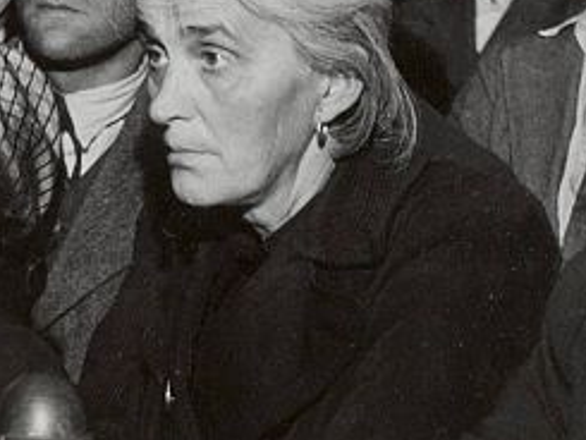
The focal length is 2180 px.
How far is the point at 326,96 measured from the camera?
2483 millimetres

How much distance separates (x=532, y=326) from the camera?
94.2 inches

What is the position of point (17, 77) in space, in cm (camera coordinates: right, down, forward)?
(-37, -19, 295)

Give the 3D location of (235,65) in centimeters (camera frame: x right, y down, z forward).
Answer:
(-6, -17, 246)

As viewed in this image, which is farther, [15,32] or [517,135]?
[15,32]

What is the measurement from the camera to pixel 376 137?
252cm

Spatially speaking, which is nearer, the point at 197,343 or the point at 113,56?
the point at 197,343

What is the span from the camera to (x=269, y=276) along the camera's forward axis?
246 cm

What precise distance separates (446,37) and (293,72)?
173 cm

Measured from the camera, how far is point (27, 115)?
115 inches

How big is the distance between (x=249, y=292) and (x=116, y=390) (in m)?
0.20

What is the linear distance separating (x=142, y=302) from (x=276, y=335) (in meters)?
0.24

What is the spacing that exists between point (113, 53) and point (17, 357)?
3.38ft

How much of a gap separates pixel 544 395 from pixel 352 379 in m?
0.23

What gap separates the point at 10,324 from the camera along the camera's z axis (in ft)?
8.17

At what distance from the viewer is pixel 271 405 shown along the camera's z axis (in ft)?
7.84

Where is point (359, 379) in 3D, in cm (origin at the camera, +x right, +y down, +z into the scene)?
(7, 17, 232)

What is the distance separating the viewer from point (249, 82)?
2.45 metres

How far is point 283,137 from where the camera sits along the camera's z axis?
247cm

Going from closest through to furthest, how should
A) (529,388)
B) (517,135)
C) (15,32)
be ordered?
(529,388) → (517,135) → (15,32)

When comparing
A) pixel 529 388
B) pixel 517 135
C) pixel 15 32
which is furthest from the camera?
pixel 15 32

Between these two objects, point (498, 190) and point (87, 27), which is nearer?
point (498, 190)

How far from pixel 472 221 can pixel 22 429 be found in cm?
62
